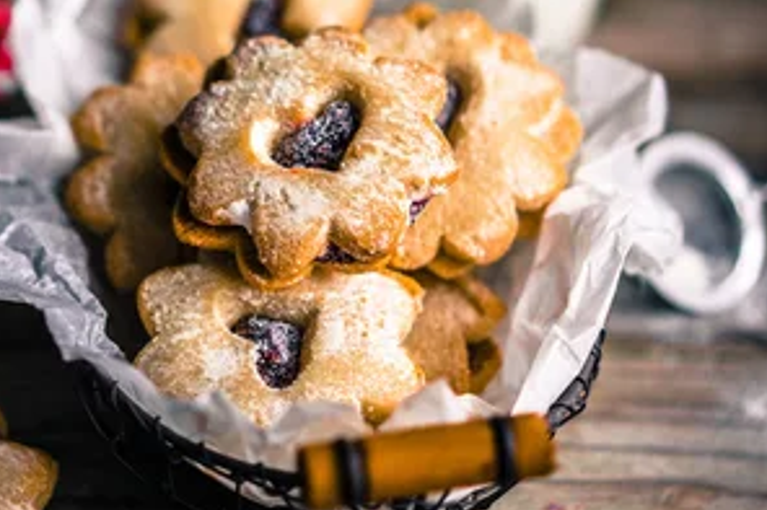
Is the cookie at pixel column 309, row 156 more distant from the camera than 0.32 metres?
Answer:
yes
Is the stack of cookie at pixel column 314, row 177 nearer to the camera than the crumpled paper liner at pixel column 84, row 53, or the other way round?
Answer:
the stack of cookie
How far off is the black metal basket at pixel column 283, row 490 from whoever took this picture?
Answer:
roughly 0.587 metres
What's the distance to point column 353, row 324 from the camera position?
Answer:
roughly 0.597 metres
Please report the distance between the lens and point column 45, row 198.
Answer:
roughly 0.650 metres
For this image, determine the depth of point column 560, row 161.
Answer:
roughly 0.640 metres
